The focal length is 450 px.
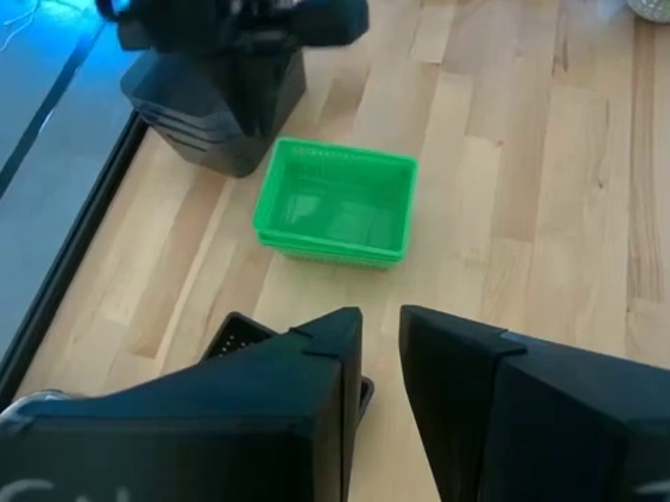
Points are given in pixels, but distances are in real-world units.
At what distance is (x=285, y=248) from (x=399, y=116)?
253mm

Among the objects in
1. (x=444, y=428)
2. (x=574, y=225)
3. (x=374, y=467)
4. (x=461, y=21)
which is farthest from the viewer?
(x=461, y=21)

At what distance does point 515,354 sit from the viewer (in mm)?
63

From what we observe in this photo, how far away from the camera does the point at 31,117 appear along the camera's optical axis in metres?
1.882

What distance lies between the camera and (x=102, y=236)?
1.859 ft

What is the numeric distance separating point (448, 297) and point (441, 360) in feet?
1.332

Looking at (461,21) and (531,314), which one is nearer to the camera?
(531,314)

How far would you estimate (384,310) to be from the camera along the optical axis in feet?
1.558

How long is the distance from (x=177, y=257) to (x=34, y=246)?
139.3 centimetres

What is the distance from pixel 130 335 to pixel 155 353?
0.134 feet

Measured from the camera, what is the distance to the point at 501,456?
6.2 cm

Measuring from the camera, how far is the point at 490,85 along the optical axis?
588 mm

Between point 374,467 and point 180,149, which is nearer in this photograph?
point 374,467

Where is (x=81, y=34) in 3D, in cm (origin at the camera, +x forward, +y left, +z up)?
(206.7, 116.7, 99.9)

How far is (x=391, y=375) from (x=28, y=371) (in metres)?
0.406

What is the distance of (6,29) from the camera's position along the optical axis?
7.016ft

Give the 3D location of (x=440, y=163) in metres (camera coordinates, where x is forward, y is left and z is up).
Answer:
(0.546, -0.127, 0.105)

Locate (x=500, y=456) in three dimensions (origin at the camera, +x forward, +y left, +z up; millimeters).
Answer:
(63, -23, -29)

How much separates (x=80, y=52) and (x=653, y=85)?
2.227 meters

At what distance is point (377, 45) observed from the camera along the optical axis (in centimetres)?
64.3

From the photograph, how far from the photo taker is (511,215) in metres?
0.505

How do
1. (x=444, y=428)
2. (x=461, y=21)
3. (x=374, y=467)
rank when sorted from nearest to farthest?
(x=444, y=428) → (x=374, y=467) → (x=461, y=21)

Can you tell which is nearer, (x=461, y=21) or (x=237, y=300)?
(x=237, y=300)
